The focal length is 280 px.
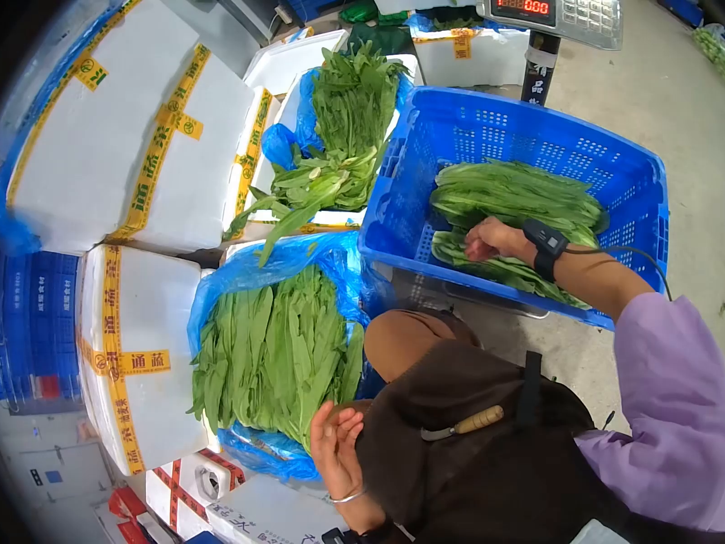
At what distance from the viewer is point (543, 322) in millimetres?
716

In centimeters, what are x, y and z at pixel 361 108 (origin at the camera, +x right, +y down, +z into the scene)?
(-1.4, -47.4, 70.8)

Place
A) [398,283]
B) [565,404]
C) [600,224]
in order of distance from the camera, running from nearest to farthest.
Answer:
1. [565,404]
2. [600,224]
3. [398,283]

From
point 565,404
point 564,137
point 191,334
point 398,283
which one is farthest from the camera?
point 398,283

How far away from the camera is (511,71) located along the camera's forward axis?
2.559ft

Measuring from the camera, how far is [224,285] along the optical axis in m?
0.618

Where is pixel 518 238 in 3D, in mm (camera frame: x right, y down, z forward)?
(245, -57, 391)

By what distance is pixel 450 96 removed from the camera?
0.487 m

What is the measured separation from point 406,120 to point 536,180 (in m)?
0.366

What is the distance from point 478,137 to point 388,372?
0.579 m

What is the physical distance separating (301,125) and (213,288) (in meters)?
0.604

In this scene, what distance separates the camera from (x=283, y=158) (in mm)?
842

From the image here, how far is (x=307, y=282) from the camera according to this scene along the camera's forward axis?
67.6cm

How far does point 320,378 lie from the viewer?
1.871 ft

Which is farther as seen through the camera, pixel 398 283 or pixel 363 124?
pixel 398 283

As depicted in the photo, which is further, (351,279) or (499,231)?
(351,279)

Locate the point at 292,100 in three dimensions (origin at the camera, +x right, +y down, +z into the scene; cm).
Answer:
(-26.0, -60.2, 82.8)

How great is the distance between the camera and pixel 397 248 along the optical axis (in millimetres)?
639

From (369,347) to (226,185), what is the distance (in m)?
0.666

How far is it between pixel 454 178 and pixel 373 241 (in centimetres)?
33.5

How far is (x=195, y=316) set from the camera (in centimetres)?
64.5

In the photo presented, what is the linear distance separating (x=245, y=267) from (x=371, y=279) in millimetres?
314
